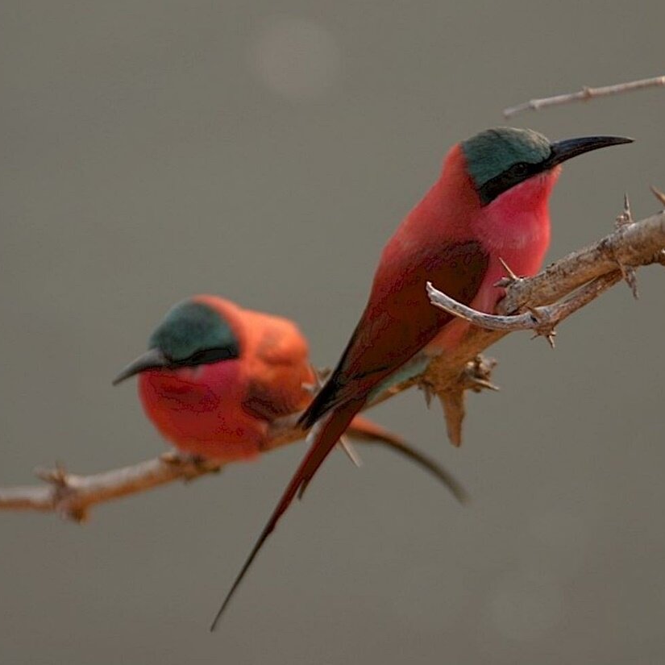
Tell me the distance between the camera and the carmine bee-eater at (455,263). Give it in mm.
794mm
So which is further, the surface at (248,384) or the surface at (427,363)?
The surface at (248,384)
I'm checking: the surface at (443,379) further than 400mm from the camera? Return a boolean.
True
